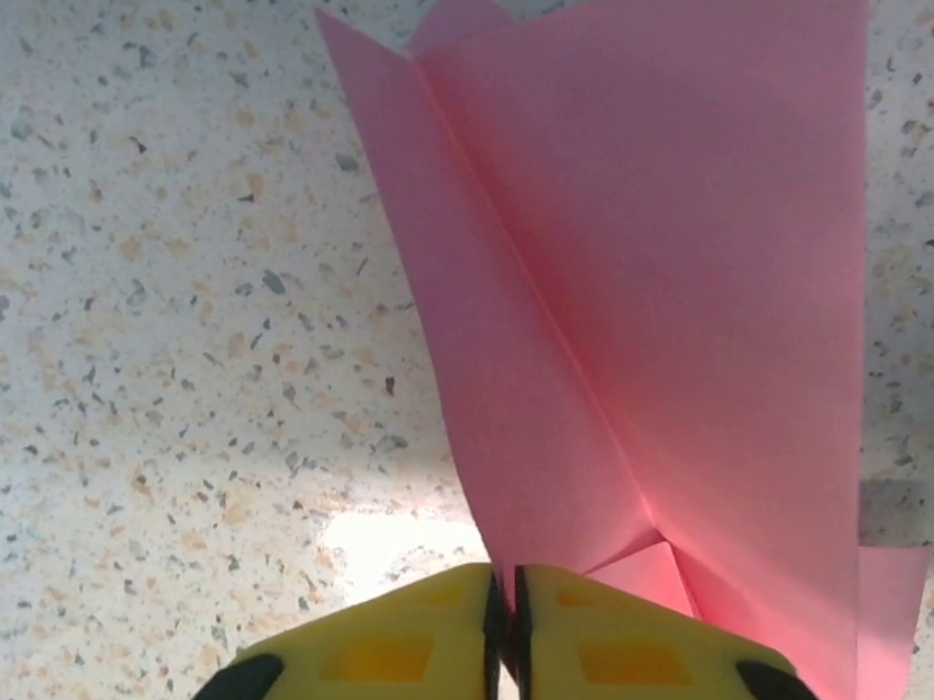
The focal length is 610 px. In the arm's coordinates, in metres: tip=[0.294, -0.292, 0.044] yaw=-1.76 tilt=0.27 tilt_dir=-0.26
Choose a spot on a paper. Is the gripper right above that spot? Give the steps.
Paper: at (620, 177)
Spot straight below the gripper: (507, 515)
Offset right in the picture ≈ 0.020 m
Offset up in the picture ≈ 0.064 m
Picture right, in the arm's axes = (cos(yaw), sin(yaw)) = (cos(-1.76), sin(-1.76)) = (-0.188, -0.982)
Picture up, in the arm's axes = (-sin(yaw), cos(yaw)) = (0.982, -0.188)
Move = offset right × picture right + offset up × picture up = 0.020 × (-0.188, -0.982) + 0.064 × (0.982, -0.188) = (0.059, -0.032) m
Goal = tip + move = (0.294, -0.292) + (0.059, -0.032) = (0.353, -0.324) m
Distance to move = √(0.059² + (-0.032)²) = 0.067 m
Lined up (within 0.02 m)? 0.067 ≥ 0.02, so no
